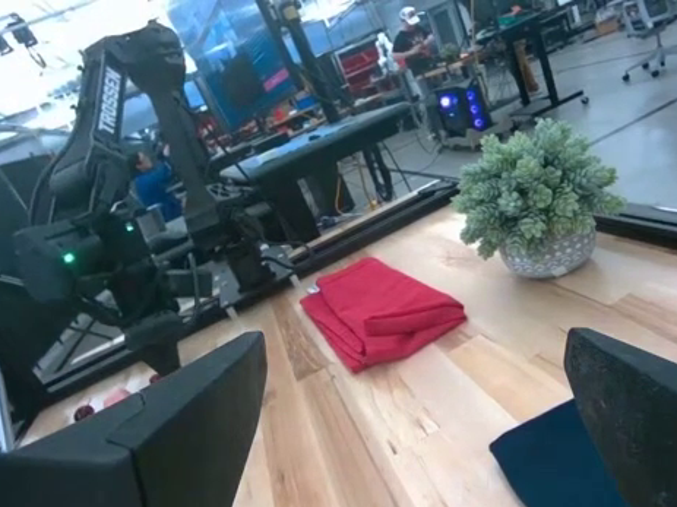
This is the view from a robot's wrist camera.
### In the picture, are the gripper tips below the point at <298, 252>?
Yes.

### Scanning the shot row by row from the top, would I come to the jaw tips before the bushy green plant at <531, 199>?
No.

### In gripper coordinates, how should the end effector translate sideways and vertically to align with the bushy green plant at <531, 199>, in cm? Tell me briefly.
Shift 12.5 centimeters right and 3.3 centimeters down.

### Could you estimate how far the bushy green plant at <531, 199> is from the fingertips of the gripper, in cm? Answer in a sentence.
Distance from the claw tips to the bushy green plant at <531, 199> is estimated at 32.6 centimeters.

